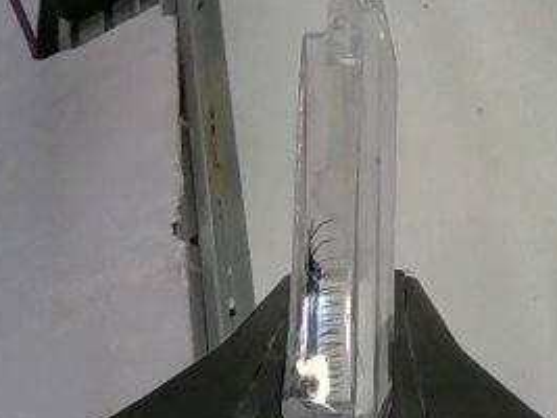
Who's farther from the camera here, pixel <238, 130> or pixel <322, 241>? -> pixel <238, 130>
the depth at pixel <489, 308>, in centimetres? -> 33.7 cm
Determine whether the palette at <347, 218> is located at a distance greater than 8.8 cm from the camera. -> yes
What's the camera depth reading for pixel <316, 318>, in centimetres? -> 10.8 cm
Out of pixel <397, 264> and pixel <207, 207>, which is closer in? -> pixel <397, 264>
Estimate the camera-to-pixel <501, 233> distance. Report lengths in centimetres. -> 34.6 cm
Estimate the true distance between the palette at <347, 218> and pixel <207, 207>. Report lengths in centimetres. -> 34.6 cm
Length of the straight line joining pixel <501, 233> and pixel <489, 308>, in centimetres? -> 3.4 cm
